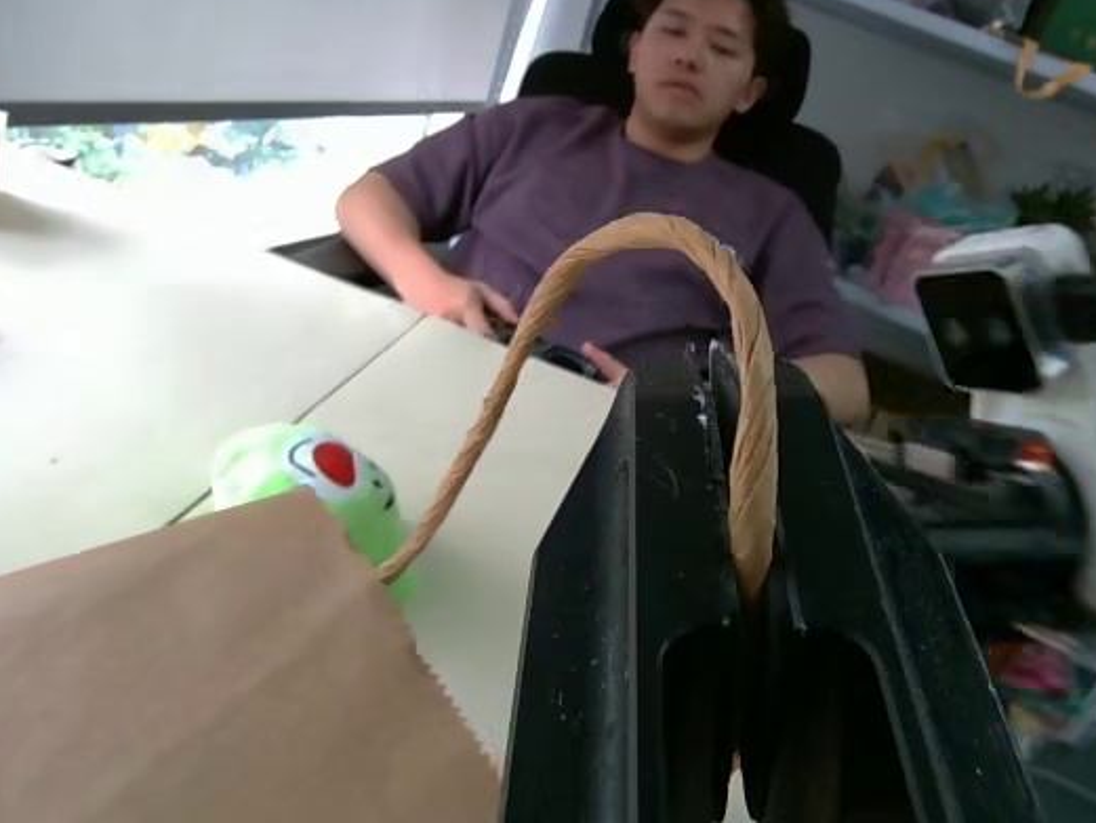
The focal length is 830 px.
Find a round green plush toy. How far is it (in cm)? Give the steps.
Location: (270, 459)
Edges: (218, 451), (399, 514)
Apparent size = √((399 − 218)² + (514 − 451)²) = 192 px
Actual size ≈ 8.7 cm
Depth = focal length × actual size ÷ apparent size = 830 × 8.7 ÷ 192 = 37.6 cm
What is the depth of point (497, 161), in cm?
108.7
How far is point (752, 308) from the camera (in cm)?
8.2
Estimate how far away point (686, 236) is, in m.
0.096
